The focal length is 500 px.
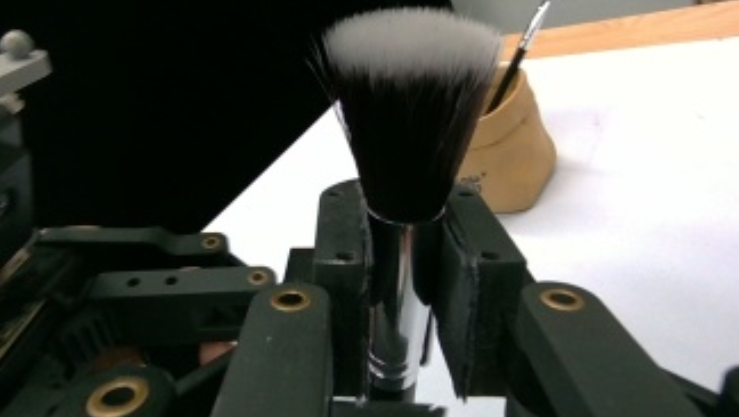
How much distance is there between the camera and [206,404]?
67 millimetres

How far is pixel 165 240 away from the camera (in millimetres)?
149

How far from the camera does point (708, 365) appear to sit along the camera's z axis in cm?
21.0

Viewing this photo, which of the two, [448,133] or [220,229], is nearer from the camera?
[448,133]

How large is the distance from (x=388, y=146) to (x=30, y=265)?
0.11 m

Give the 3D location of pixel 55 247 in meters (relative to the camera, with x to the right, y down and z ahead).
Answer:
(-0.090, 0.011, 0.139)

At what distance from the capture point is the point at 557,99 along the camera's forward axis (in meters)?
0.40

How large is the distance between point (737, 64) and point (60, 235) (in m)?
0.40

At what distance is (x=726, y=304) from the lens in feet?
0.73

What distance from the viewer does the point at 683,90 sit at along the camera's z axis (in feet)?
1.11

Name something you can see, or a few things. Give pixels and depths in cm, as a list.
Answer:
- makeup brush (407,158): 7.7 cm

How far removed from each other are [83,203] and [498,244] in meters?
1.02

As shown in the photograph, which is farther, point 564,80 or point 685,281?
point 564,80

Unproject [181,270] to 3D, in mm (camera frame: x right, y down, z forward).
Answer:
(-57, 19, 148)

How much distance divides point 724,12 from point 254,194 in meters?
0.47

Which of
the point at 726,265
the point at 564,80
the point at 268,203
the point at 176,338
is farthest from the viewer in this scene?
the point at 268,203

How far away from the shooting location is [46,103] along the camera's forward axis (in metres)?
0.86

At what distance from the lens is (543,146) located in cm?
31.9
